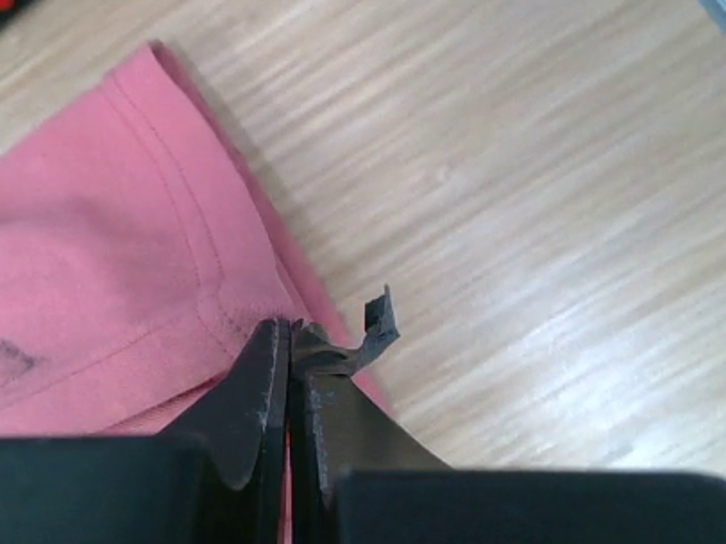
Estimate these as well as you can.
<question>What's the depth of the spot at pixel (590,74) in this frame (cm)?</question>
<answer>20.1</answer>
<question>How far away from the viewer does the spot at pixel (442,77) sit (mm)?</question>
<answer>205</answer>
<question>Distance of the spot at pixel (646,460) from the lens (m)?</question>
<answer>0.192</answer>
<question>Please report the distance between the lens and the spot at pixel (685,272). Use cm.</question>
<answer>19.5</answer>
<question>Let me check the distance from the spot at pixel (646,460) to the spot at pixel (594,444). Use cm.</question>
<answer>1.4</answer>
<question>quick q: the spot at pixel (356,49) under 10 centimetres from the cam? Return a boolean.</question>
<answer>False</answer>
